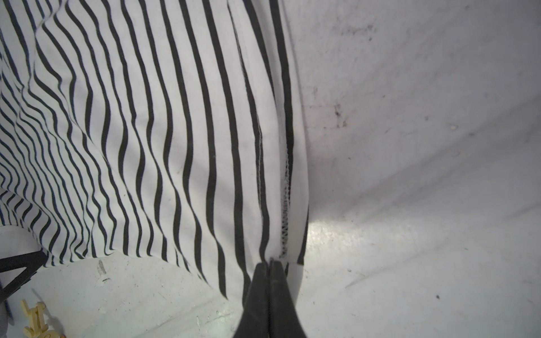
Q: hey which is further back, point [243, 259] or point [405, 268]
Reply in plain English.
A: My answer is point [243, 259].
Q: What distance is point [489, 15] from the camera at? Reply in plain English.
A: Its depth is about 3 inches.
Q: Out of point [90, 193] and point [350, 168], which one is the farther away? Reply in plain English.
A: That's point [90, 193].
